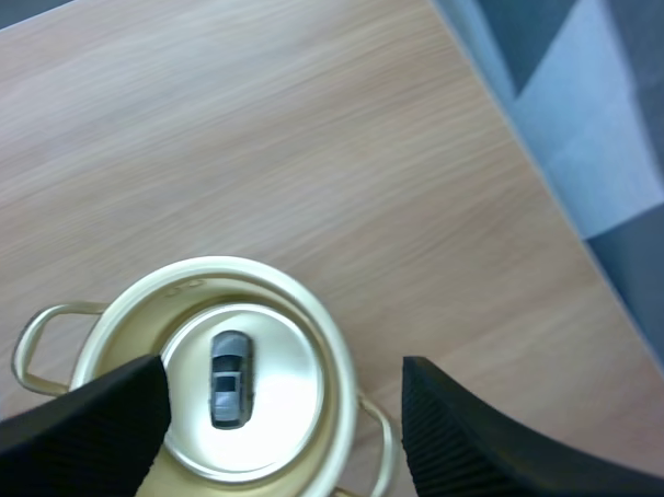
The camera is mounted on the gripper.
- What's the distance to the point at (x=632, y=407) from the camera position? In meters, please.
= 0.295
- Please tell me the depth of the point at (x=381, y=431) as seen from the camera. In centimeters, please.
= 29.7
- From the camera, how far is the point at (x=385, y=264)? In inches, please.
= 12.8
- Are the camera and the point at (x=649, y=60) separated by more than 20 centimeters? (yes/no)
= Yes.
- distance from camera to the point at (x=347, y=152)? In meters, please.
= 0.346
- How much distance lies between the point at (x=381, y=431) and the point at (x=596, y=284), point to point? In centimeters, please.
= 19.4
